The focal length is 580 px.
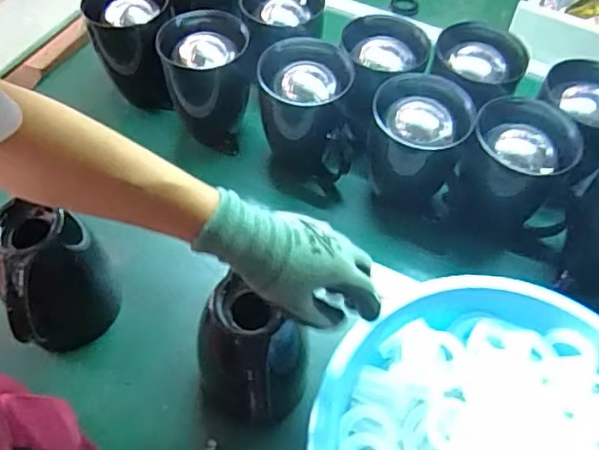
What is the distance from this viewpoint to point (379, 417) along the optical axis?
62.4cm

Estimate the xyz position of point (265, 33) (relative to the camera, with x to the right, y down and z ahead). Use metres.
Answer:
(-0.051, -0.287, 0.837)

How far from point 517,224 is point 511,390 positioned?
284 millimetres

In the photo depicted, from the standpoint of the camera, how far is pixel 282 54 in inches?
32.15

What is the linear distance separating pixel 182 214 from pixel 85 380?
386 millimetres

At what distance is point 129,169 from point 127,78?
0.582 metres

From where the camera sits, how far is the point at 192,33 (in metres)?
0.841

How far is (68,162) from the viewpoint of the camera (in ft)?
1.367

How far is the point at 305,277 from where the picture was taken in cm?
46.7

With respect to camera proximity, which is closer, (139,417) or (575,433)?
(575,433)

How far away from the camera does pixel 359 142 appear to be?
0.904 meters

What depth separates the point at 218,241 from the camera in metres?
0.440

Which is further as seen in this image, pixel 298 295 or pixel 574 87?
pixel 574 87

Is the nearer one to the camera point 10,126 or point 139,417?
point 10,126

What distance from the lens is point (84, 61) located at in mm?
1271

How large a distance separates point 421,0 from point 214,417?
93.9 cm

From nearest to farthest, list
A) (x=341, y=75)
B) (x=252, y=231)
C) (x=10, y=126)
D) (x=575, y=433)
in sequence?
(x=10, y=126), (x=252, y=231), (x=575, y=433), (x=341, y=75)

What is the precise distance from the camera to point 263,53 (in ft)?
2.656

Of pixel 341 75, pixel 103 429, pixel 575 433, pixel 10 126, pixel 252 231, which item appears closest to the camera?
pixel 10 126

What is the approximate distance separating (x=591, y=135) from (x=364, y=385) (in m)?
0.456

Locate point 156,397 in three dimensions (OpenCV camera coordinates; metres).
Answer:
(-0.172, 0.201, 0.718)

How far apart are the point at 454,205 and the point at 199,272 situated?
0.381m

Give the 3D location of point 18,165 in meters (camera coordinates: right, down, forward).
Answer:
(-0.204, -0.045, 0.416)
